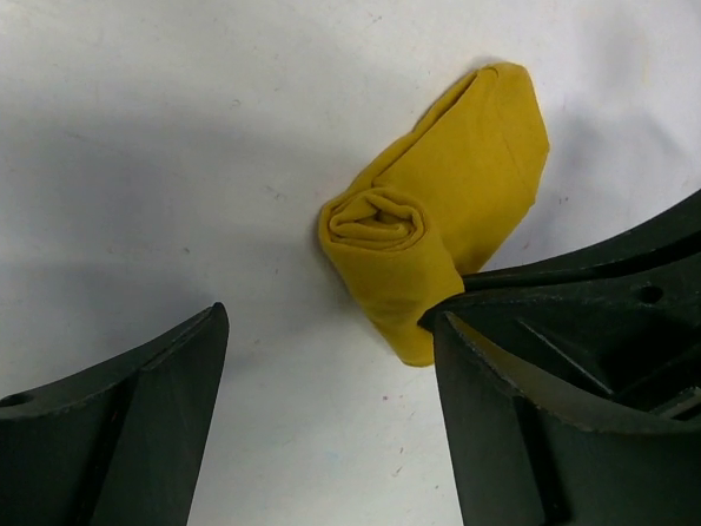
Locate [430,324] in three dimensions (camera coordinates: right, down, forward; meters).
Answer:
(0.032, 0.025, 0.184)

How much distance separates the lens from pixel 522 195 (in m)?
0.230

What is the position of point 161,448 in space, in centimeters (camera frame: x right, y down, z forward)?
(-4.1, 4.0, 9.8)

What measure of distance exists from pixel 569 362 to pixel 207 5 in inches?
6.92

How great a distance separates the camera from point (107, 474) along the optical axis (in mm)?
77

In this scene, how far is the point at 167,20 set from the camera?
0.407 feet

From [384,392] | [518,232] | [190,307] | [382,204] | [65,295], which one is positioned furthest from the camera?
[518,232]

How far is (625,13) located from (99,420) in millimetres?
308

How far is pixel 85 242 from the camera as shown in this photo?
0.422ft

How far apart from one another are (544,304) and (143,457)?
14.2cm

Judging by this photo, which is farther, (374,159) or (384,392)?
(384,392)

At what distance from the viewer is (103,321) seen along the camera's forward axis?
13.8 cm

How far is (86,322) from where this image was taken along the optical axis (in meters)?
0.135

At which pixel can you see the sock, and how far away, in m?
(468,179), 0.206 m

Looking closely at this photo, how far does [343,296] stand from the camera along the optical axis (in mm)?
192

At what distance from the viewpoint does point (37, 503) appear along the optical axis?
6.3cm

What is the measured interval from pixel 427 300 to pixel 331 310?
4.0 centimetres

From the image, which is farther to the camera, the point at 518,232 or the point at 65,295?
the point at 518,232
